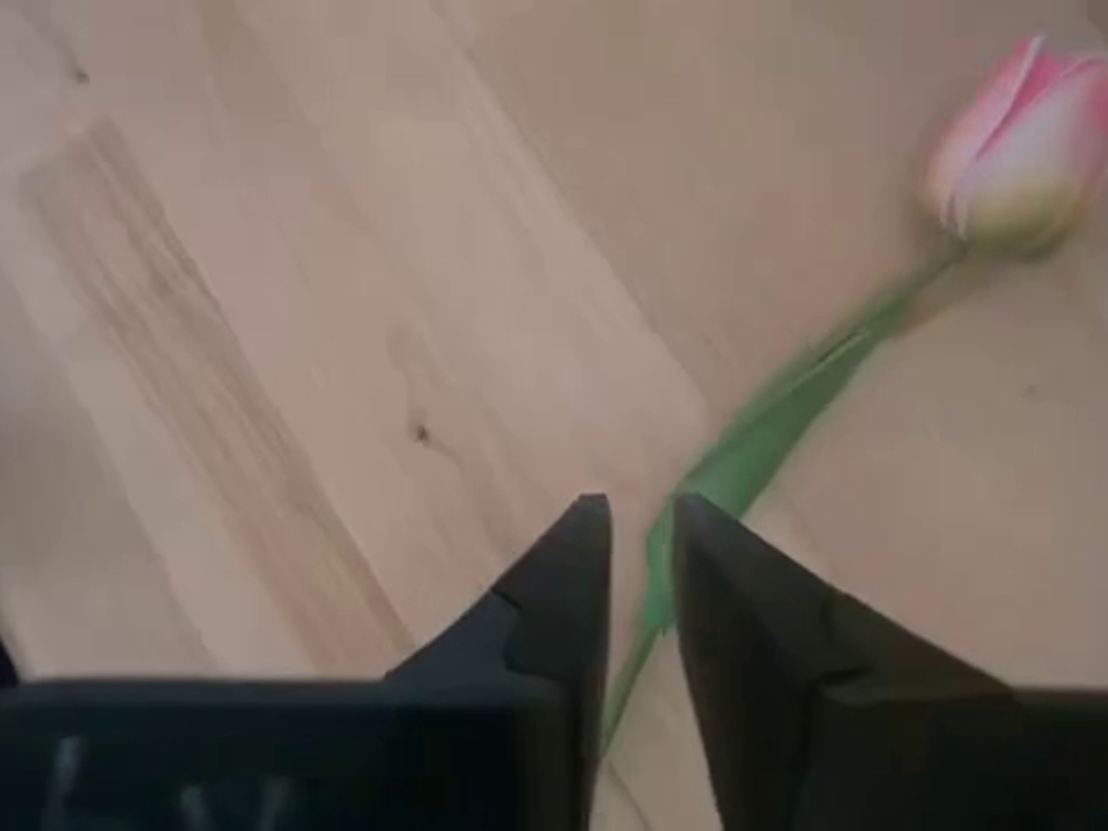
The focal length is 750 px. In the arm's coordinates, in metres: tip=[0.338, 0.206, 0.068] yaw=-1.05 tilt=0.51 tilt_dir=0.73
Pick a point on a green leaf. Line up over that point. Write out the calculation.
Green leaf: at (737, 469)
Spot straight below the gripper: (647, 531)
Gap right in the image ≈ 0.022 m
Gap up in the image ≈ 0.015 m
Image right, in the arm's axes = (cos(yaw), sin(yaw)) = (cos(-1.05), sin(-1.05)) = (0.498, -0.867)
Image up, in the arm's axes = (-sin(yaw), cos(yaw)) = (0.867, 0.498)
Move = gap right × image right + gap up × image up = 0.022 × (0.498, -0.867) + 0.015 × (0.867, 0.498) = (0.024, -0.012) m
Target = tip + move = (0.338, 0.206) + (0.024, -0.012) = (0.362, 0.194) m
Length of the move = √(0.024² + (-0.012)²) = 0.027 m
Lined up before moving (within 0.02 m)? 0.027 ≥ 0.02, so no
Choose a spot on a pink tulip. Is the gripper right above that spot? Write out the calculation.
Pink tulip: at (1028, 153)
Spot straight below the gripper: (647, 531)
Gap right in the image ≈ 0.088 m
Gap up in the image ≈ 0.085 m
Image right, in the arm's axes = (cos(yaw), sin(yaw)) = (cos(-1.05), sin(-1.05)) = (0.498, -0.867)
Image up, in the arm's axes = (-sin(yaw), cos(yaw)) = (0.867, 0.498)
Move = gap right × image right + gap up × image up = 0.088 × (0.498, -0.867) + 0.085 × (0.867, 0.498) = (0.118, -0.034) m
Target = tip + move = (0.338, 0.206) + (0.118, -0.034) = (0.456, 0.172) m
Length of the move = √(0.118² + (-0.034)²) = 0.123 m
Lined up (within 0.02 m)? 0.123 ≥ 0.02, so no
